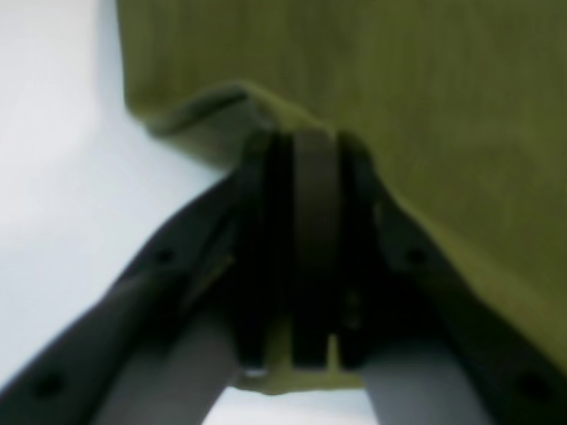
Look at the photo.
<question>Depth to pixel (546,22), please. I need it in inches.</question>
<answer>6.7</answer>
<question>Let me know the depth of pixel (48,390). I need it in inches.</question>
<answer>2.5</answer>
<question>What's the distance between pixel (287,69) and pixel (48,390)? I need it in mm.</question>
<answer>112</answer>
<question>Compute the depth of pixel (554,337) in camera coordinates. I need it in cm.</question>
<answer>16.7</answer>
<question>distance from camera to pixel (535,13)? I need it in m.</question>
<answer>0.168</answer>
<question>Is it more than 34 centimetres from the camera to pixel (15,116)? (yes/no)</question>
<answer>no</answer>
